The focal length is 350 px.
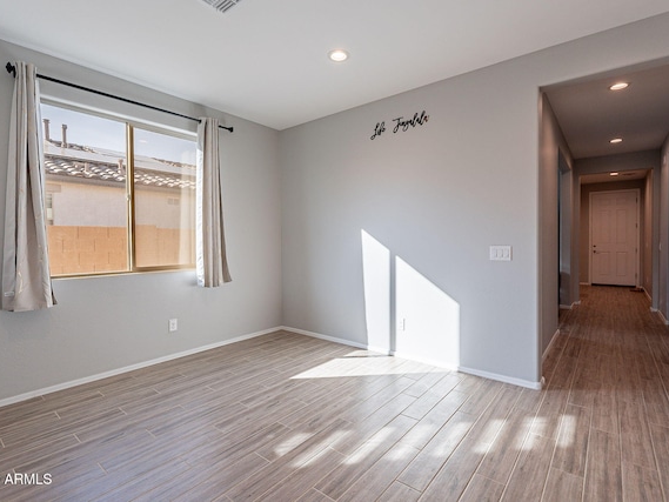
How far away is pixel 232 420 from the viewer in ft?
8.04

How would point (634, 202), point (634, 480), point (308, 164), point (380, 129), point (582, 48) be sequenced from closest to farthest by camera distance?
point (634, 480)
point (582, 48)
point (380, 129)
point (308, 164)
point (634, 202)

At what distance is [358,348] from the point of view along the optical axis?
4.05 m

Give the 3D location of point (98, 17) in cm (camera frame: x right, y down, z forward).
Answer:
(-160, -159, 241)

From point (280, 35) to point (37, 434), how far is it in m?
3.20

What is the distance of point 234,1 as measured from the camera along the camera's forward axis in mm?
2238

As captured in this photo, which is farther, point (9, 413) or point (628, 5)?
point (9, 413)

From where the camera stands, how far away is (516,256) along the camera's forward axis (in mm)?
2927

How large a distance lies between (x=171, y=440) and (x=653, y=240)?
748cm

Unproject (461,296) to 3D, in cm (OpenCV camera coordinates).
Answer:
(119, 43, 324)

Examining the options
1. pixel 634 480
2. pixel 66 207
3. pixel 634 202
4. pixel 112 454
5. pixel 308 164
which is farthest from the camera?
pixel 634 202

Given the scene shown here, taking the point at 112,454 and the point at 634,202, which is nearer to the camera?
the point at 112,454

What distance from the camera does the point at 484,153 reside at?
3.08 meters

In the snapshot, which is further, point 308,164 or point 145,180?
point 308,164

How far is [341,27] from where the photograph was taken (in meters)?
2.51

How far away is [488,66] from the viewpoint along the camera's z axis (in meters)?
3.03

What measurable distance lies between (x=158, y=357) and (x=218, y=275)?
1.01 metres

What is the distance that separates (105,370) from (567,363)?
4417 millimetres

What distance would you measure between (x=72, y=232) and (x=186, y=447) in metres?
2.15

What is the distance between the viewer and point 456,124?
324 centimetres

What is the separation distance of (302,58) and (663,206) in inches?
220

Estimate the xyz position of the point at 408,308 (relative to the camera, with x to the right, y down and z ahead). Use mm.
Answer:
(778, 601, 3623)

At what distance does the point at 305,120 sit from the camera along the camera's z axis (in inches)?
176
